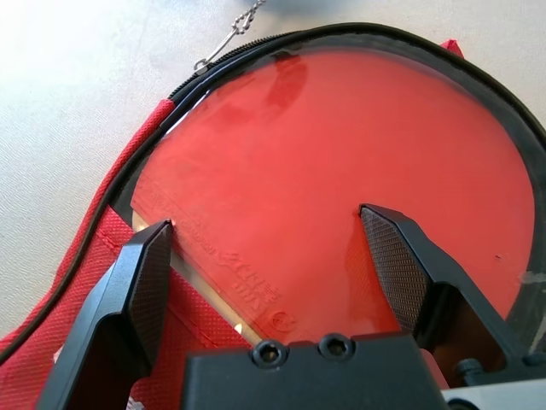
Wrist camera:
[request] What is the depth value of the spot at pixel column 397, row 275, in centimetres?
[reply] About 10.0 cm.
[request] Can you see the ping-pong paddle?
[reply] Yes.
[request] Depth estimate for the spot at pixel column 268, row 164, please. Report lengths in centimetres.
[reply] About 13.5 cm.
